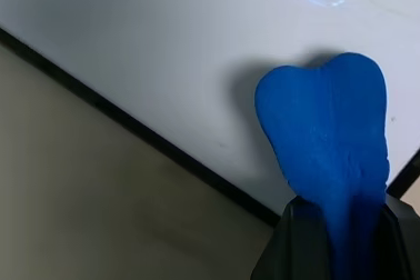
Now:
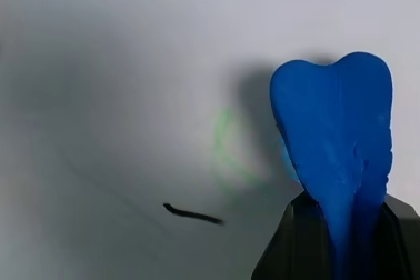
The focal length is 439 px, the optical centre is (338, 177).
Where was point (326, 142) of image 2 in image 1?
moved
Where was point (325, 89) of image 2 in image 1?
moved
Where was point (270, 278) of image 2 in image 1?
on the gripper
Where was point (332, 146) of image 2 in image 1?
moved
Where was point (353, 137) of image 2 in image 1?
moved
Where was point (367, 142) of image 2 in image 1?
moved
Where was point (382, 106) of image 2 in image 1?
moved
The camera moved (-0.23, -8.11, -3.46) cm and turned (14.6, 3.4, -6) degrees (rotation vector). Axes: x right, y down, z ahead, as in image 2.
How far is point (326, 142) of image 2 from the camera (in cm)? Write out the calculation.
Match in image 1: it moved, so can't triangulate
Estimated depth ≈ 11.4 cm
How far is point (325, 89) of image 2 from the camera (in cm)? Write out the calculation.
Match in image 1: it moved, so can't triangulate
Estimated depth ≈ 11.7 cm
